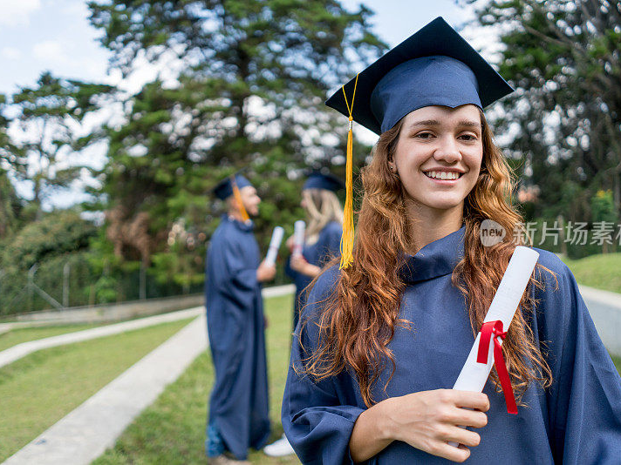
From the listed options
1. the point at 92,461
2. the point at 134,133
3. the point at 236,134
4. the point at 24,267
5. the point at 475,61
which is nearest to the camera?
the point at 475,61

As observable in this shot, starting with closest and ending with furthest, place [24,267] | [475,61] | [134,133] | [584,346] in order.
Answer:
[584,346] → [475,61] → [24,267] → [134,133]

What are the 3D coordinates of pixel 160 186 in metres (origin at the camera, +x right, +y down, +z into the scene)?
(-2.09, -0.64, 7.38)

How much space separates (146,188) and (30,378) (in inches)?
107

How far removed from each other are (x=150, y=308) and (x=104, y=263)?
1.30 meters

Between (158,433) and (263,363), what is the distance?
3.46 feet

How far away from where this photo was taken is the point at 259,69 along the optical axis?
7.21 meters

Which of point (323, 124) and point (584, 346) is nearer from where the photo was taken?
point (584, 346)

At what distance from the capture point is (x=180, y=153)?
8080mm

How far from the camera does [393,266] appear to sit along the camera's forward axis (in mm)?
1506

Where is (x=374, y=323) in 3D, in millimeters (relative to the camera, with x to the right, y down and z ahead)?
(175, 248, 1420)

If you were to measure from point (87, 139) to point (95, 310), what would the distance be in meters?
0.81

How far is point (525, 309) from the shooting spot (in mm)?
1305

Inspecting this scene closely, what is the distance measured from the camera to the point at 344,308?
149 centimetres

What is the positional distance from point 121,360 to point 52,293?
95.3 inches

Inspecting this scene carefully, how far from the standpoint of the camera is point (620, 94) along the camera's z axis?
151cm

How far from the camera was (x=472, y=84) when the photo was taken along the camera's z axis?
1.46 meters

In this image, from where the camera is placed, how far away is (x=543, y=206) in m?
1.79

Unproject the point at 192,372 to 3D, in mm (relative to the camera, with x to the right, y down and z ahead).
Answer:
(-1508, 1789, 6727)

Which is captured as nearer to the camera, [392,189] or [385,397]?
[385,397]

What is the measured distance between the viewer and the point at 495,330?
1.14 metres

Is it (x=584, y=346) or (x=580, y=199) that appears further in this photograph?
(x=580, y=199)

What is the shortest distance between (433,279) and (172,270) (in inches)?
262
